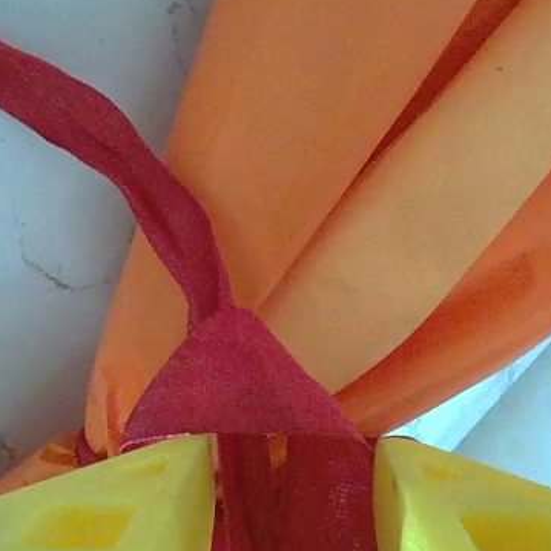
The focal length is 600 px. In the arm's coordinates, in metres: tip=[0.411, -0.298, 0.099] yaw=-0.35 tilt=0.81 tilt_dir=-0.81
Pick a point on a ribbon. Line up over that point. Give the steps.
Ribbon: pixel (261, 376)
Where the gripper would land: (295, 468)
Gap right in the image ≈ 0.003 m
Gap up in the image ≈ 0.010 m
Image right, in the arm's axes = (cos(yaw), sin(yaw)) = (cos(-0.35), sin(-0.35)) = (0.939, -0.343)
Image up, in the arm's axes = (-sin(yaw), cos(yaw)) = (0.343, 0.939)
Move = gap right × image right + gap up × image up = 0.003 × (0.939, -0.343) + 0.010 × (0.343, 0.939) = (0.006, 0.008) m
Target = tip + move = (0.411, -0.298) + (0.006, 0.008) = (0.417, -0.290) m
Distance to move = √(0.006² + 0.008²) = 0.010 m
Lined up before the move (within 0.02 m)? 0.010 < 0.02, so yes
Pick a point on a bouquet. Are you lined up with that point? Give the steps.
Bouquet: pixel (493, 148)
Where the gripper would land: (295, 468)
Gap right in the image ≈ 0.070 m
Gap up in the image ≈ 0.017 m
Image right, in the arm's axes = (cos(yaw), sin(yaw)) = (cos(-0.35), sin(-0.35)) = (0.939, -0.343)
Image up, in the arm's axes = (-sin(yaw), cos(yaw)) = (0.343, 0.939)
Move = gap right × image right + gap up × image up = 0.070 × (0.939, -0.343) + 0.017 × (0.343, 0.939) = (0.072, -0.008) m
Target = tip + move = (0.411, -0.298) + (0.072, -0.008) = (0.483, -0.306) m
Distance to move = √(0.072² + (-0.008)²) = 0.072 m
Lined up (within 0.02 m)? 0.072 ≥ 0.02, so no
